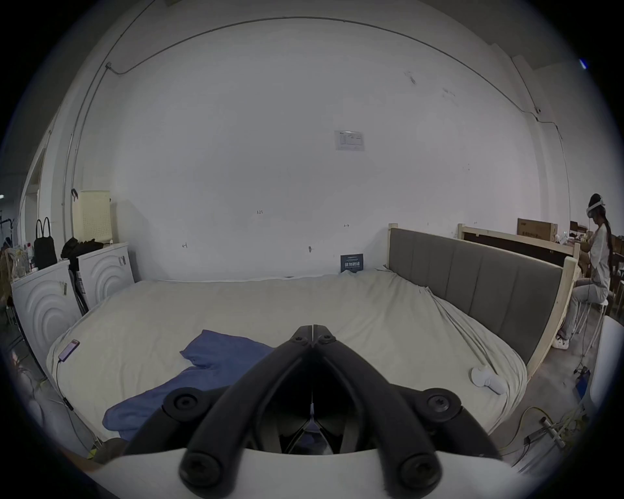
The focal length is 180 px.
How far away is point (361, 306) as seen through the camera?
2.583 ft

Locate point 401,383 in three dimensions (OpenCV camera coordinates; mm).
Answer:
(239, 359, 372)

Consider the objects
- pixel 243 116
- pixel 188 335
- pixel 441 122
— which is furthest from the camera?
pixel 441 122

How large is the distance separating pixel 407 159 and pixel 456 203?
0.672 m

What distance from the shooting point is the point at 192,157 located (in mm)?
1120

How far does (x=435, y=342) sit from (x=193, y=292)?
4.132 ft

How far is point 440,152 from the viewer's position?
126.9cm

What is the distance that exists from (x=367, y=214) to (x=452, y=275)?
0.800 meters

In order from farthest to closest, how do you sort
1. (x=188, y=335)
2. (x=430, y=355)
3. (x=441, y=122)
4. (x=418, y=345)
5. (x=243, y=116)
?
(x=441, y=122), (x=243, y=116), (x=188, y=335), (x=418, y=345), (x=430, y=355)

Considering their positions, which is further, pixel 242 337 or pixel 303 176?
pixel 303 176

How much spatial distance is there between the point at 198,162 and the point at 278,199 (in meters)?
0.715

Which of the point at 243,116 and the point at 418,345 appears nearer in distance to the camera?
the point at 418,345

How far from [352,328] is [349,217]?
2.856ft

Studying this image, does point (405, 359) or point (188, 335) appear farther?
point (188, 335)

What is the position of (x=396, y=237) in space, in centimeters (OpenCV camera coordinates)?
(58.0, -8.1, 119.4)

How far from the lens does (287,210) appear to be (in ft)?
4.158

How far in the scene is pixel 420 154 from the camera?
1266 millimetres

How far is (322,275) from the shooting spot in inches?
50.33

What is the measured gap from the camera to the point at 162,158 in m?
1.082

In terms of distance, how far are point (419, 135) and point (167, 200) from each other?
7.156 feet

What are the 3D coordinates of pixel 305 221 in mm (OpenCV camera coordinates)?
(-51, -200, 1293)

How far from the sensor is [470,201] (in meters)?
1.374

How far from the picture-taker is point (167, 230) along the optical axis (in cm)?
120.0
